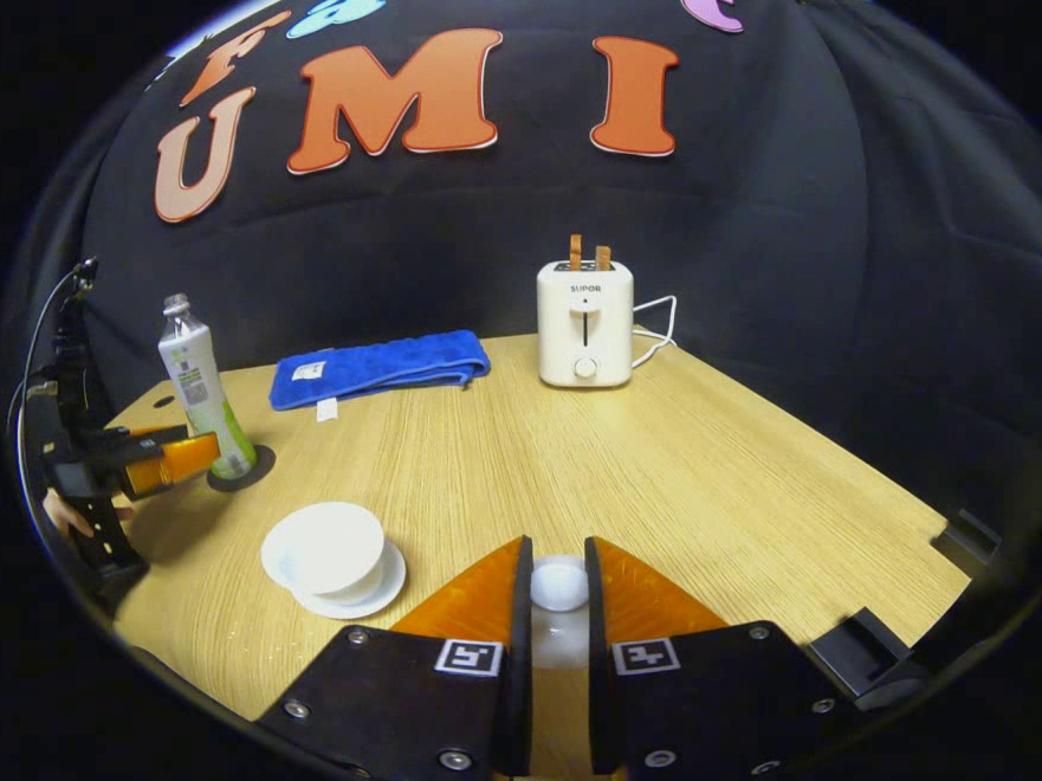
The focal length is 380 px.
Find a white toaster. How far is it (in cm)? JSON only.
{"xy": [583, 296], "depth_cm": 44.7}
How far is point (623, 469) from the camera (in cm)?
32.6
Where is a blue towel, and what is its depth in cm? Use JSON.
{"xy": [432, 361], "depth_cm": 53.4}
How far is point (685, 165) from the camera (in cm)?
61.4
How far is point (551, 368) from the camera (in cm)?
49.7
